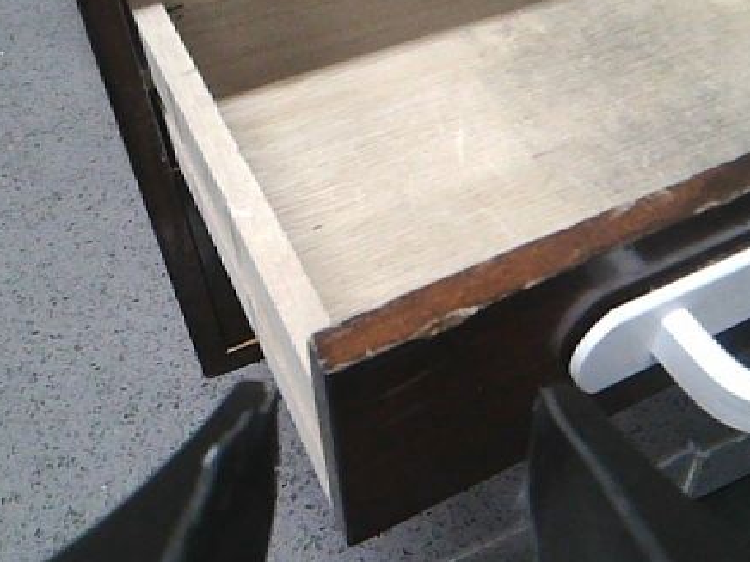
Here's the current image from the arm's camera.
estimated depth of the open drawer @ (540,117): 12 inches
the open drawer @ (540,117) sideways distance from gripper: 2 inches right
